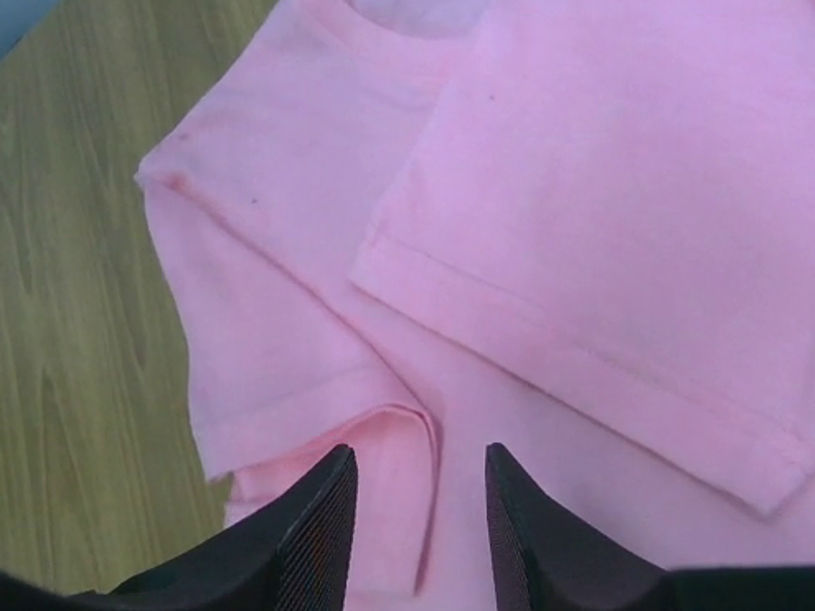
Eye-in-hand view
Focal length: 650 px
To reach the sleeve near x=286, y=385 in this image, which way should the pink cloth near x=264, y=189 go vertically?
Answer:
down
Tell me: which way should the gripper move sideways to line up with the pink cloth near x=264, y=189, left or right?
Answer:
left
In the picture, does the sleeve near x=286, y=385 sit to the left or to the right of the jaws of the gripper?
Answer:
left
